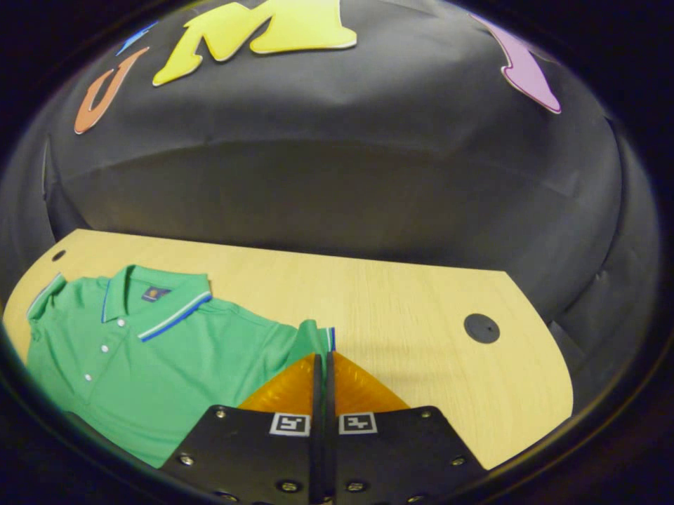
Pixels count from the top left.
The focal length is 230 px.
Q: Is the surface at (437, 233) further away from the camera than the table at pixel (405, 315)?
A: yes
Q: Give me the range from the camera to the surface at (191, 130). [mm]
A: Looking through the camera, the surface at (191, 130) is about 222 millimeters away.
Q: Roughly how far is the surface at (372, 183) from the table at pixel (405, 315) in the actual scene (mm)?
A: In the real scene, the surface at (372, 183) and the table at pixel (405, 315) are separated by 183 millimeters, point to point.
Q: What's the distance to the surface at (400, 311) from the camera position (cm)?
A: The surface at (400, 311) lies at roughly 23.3 centimeters from the camera.
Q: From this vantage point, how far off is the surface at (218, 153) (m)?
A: Relative to the camera, the surface at (218, 153) sits at a depth of 0.246 meters.
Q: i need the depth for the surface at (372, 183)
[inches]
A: From where the picture was taken, the surface at (372, 183) is about 10.6 inches away.
